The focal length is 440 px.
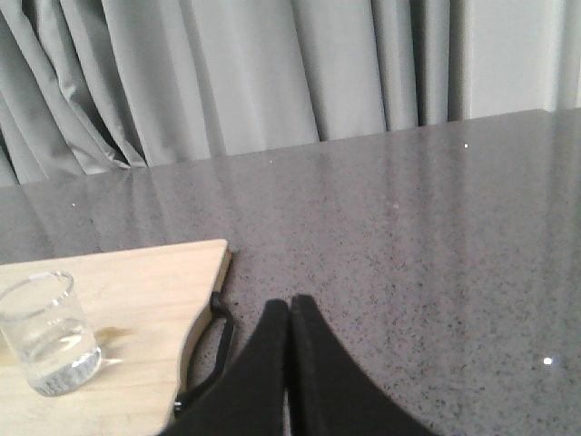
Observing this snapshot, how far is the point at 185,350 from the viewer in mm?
299

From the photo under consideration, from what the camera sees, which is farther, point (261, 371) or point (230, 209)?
point (230, 209)

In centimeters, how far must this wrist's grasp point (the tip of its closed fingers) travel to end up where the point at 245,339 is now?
21.8

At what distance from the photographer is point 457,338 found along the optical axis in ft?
0.955

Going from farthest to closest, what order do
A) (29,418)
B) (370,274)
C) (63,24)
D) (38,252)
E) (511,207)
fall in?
1. (63,24)
2. (38,252)
3. (511,207)
4. (370,274)
5. (29,418)

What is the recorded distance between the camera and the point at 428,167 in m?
0.560

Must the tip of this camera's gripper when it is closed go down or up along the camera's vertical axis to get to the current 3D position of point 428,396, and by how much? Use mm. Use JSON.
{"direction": "down", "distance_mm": 75}

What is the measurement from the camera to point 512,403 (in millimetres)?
242

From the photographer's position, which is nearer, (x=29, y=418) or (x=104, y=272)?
(x=29, y=418)

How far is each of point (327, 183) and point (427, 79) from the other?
0.880ft

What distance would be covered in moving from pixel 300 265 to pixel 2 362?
0.235 metres

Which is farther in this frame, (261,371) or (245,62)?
(245,62)

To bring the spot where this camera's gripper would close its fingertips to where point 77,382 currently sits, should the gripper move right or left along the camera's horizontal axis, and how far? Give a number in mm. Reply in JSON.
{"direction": "left", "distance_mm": 135}

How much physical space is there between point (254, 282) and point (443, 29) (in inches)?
19.77

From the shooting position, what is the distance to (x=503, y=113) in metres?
0.706

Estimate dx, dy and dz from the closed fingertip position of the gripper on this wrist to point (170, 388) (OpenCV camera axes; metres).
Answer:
(-0.074, 0.075, 0.149)

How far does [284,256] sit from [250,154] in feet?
1.129

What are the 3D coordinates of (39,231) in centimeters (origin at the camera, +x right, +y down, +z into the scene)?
(-32.4, 2.9, 57.1)

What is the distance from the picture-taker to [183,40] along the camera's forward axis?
2.285ft

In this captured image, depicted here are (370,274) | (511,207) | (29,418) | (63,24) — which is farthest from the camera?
(63,24)

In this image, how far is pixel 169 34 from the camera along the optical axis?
2.287ft

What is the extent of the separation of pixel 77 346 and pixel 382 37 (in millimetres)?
583

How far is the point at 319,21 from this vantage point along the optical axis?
2.199 ft

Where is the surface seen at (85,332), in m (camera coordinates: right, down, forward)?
(-0.133, 0.080, 0.287)

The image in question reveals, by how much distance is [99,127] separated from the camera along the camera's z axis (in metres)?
0.721

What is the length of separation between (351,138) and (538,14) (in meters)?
0.317

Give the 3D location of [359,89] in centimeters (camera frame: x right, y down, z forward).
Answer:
(10.3, -18.6, 70.0)
